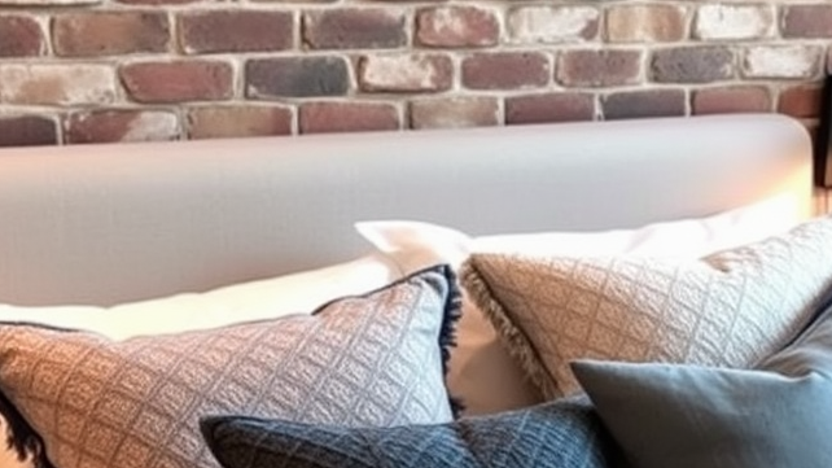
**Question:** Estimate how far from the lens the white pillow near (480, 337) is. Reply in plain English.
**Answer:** I'd estimate 3.16 meters.

